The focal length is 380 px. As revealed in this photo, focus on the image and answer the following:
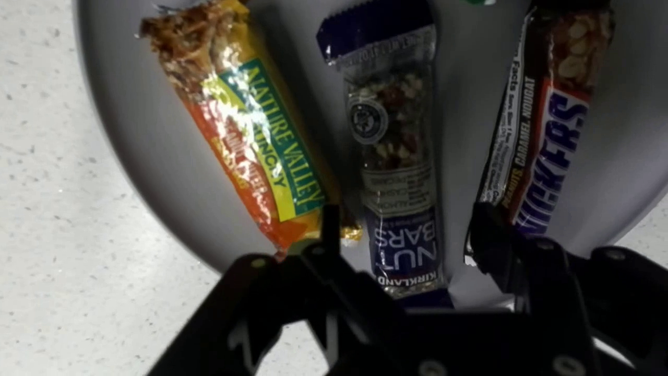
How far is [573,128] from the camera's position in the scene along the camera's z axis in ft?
0.48

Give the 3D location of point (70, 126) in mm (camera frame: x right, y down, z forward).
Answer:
(-124, -26, 177)

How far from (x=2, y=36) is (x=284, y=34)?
118 millimetres

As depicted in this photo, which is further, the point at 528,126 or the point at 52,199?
the point at 52,199

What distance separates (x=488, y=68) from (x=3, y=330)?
0.31 m

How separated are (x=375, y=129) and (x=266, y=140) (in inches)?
1.77

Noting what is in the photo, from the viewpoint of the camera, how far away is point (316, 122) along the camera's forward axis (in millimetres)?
175

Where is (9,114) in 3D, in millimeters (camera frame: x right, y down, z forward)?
(-150, -32, 174)

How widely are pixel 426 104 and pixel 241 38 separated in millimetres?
77

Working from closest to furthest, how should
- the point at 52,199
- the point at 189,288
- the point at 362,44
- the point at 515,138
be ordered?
the point at 362,44 → the point at 515,138 → the point at 52,199 → the point at 189,288

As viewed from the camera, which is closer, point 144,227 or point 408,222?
point 408,222

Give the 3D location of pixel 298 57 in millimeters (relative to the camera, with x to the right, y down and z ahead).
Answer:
(-17, -54, 162)

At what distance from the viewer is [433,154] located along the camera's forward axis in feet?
0.57

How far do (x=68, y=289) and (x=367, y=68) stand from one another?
0.21 meters

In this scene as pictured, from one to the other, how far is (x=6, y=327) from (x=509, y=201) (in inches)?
11.61

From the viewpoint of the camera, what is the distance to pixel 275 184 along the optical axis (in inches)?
6.33

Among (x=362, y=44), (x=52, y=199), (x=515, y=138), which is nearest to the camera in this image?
(x=362, y=44)

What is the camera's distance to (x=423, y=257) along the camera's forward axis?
19.0 cm

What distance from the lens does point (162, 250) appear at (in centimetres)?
20.9

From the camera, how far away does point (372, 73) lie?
151 mm

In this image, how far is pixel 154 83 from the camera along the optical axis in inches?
6.37

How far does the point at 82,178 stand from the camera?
0.19 meters

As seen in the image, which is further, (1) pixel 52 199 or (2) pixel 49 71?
(1) pixel 52 199
